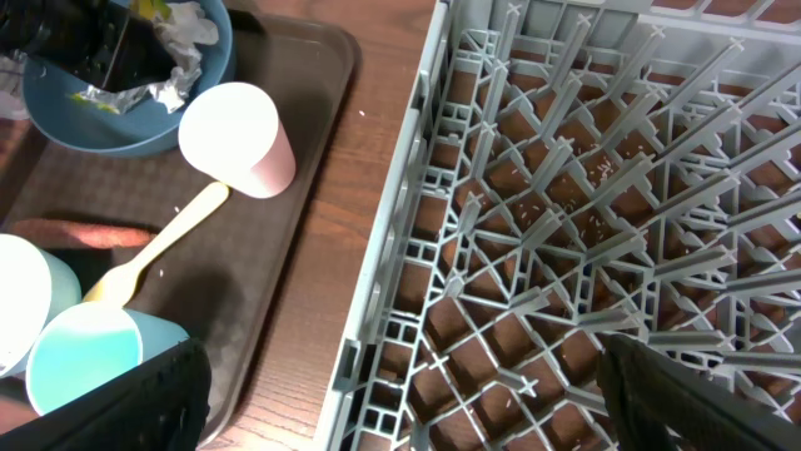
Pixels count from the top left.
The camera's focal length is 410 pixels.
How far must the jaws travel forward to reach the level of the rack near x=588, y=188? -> 25.4 centimetres
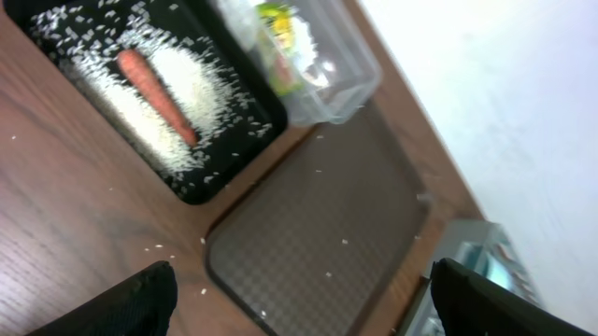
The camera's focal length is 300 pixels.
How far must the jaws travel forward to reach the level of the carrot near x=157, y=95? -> 29.5 centimetres
